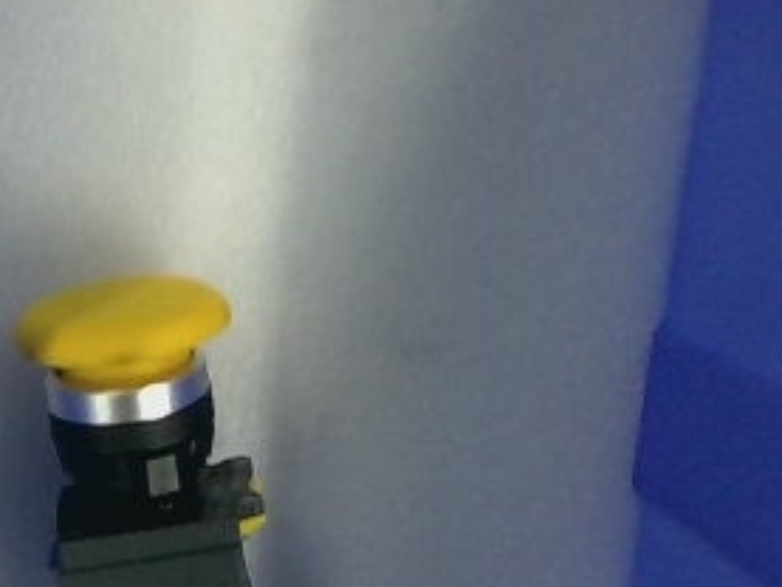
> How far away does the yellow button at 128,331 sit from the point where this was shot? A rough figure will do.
Approx. 9 inches
